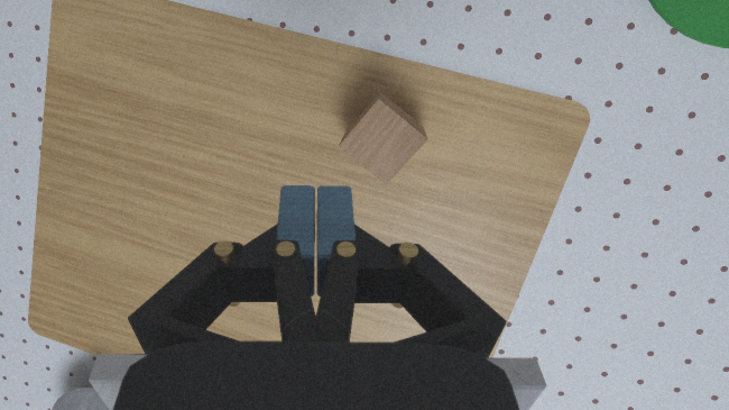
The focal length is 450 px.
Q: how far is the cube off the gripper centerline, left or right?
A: It comes to 1.3 inches right.
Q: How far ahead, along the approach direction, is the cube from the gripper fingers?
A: About 3.1 inches, forward only.
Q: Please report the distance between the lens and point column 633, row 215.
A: I'd say 9.2 inches.
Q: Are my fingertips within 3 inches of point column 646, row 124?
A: no
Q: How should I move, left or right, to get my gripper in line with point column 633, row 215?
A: Right.
